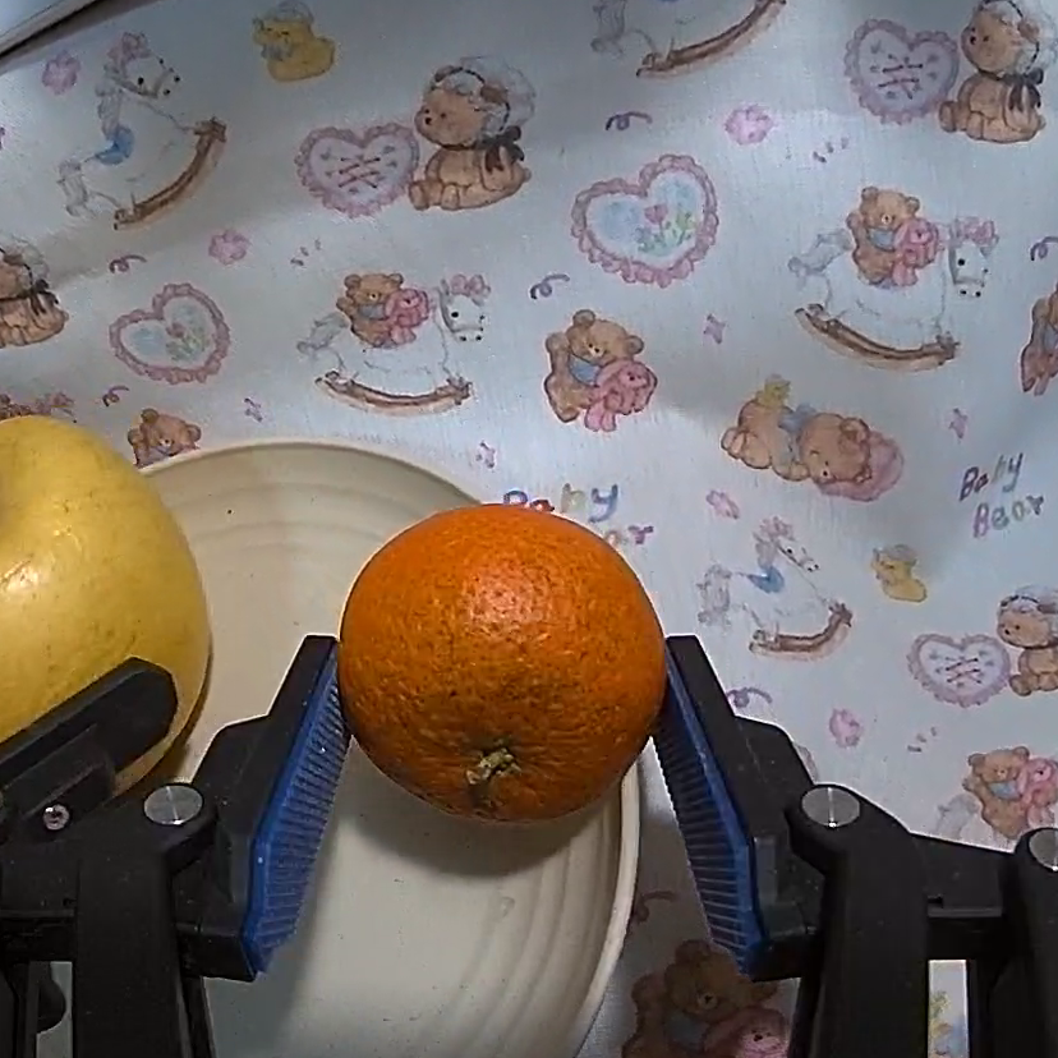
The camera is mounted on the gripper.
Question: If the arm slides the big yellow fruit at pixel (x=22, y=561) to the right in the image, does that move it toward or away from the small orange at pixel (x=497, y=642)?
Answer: toward

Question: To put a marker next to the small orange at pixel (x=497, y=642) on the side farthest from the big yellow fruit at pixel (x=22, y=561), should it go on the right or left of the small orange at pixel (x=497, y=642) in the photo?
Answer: right

